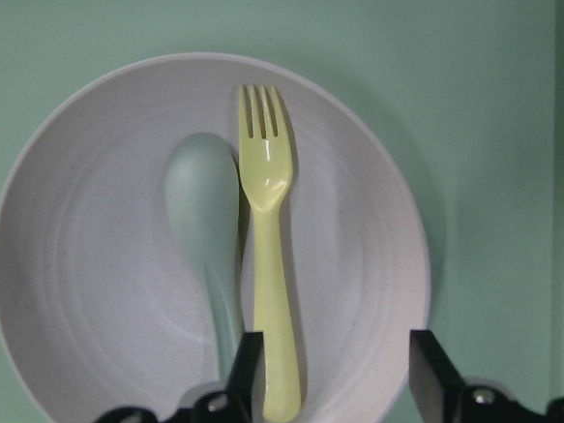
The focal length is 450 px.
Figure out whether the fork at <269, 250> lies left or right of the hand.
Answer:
left
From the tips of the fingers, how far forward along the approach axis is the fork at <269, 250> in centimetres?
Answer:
5.6 cm
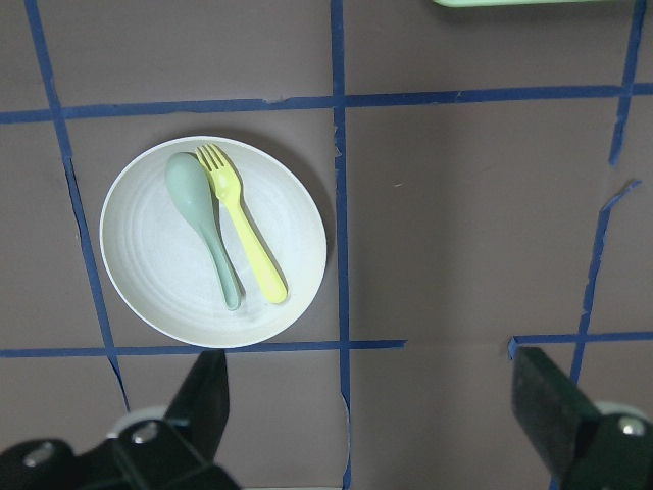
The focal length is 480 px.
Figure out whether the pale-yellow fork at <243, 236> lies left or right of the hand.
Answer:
left
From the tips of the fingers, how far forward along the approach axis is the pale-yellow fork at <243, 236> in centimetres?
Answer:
27.5 cm
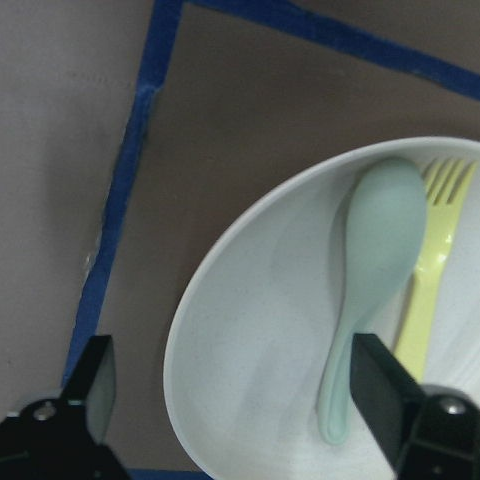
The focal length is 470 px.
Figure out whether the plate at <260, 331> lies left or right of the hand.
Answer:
right
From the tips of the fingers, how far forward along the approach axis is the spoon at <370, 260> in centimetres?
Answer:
4.5 cm
